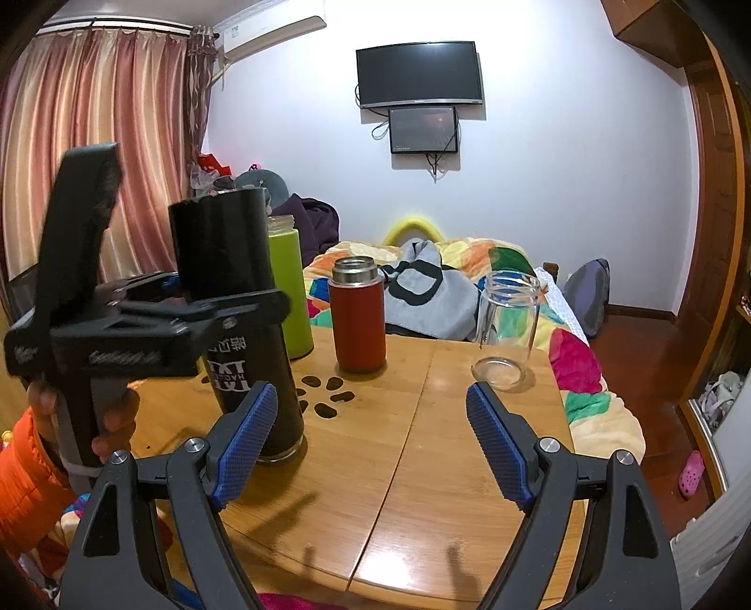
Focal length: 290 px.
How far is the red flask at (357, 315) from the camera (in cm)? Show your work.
Real size ~ 5.8 cm
Endpoints: (331, 316), (384, 315)
Size in pixels = sqrt((384 - 331)**2 + (316 - 315)**2) = 53 px
Depth = focal length * real size / size in pixels = 290 * 5.8 / 53 = 31.7 cm
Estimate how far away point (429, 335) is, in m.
0.512
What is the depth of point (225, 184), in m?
1.835
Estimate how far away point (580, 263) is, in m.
1.498
